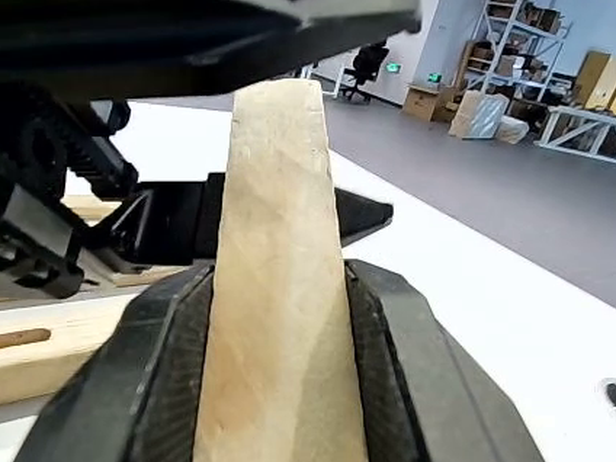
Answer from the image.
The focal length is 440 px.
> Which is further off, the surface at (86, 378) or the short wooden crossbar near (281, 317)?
the short wooden crossbar near (281, 317)
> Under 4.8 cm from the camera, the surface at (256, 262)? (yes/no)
no
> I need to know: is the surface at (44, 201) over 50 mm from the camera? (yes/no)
yes
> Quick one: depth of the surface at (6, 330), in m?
0.183 m
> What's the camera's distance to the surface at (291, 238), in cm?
10.1 cm
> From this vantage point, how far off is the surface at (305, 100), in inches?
5.5 in
